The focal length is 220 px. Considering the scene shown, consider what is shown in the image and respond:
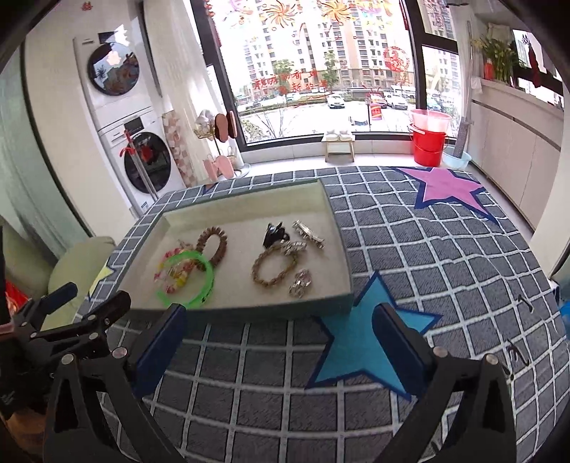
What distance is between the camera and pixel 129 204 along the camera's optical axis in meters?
1.25

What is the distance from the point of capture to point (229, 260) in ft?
0.89

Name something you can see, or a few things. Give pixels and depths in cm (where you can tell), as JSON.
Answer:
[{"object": "braided gold bracelet", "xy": [273, 269]}, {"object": "long silver clip", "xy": [308, 233], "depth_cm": 27.5}]

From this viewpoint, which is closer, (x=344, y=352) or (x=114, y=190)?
(x=344, y=352)

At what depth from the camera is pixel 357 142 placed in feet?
5.61

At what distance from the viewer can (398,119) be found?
1.53 metres

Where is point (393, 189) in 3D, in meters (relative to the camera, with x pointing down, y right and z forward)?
(-0.090, 0.190, 0.321)

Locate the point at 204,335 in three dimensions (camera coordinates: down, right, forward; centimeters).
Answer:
(9.4, -7.6, 20.1)

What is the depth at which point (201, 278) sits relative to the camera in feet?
0.85

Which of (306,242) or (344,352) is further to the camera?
(306,242)

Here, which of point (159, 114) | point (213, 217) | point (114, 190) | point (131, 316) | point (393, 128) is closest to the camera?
point (131, 316)

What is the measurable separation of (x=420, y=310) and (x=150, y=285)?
0.33 metres

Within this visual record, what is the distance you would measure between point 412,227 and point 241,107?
2.01 metres

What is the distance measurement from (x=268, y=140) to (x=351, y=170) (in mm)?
1774

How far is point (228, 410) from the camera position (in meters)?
0.14

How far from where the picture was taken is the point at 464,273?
0.592ft

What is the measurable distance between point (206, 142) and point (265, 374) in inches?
77.63

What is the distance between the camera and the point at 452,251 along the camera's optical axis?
0.21 metres
